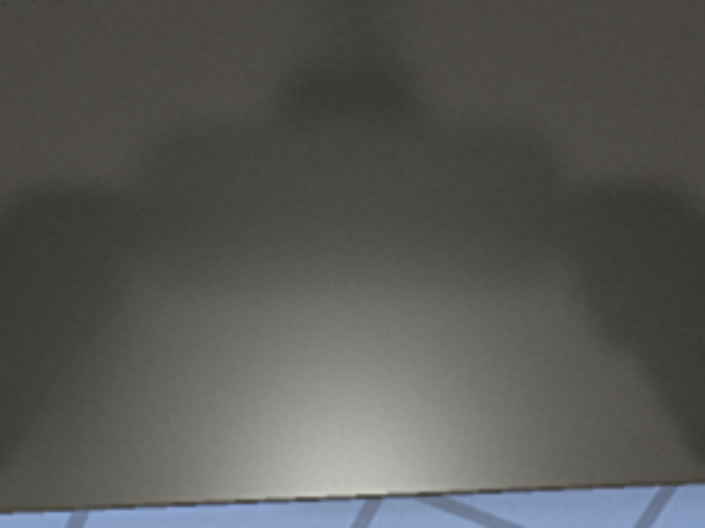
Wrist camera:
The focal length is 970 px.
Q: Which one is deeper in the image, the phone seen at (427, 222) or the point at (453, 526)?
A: point at (453, 526)
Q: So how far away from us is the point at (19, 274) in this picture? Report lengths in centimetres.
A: 12.0
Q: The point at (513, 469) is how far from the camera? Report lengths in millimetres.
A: 131
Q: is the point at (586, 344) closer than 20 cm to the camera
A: yes
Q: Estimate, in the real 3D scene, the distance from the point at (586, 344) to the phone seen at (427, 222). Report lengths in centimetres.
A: 2.7
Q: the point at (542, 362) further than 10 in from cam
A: no
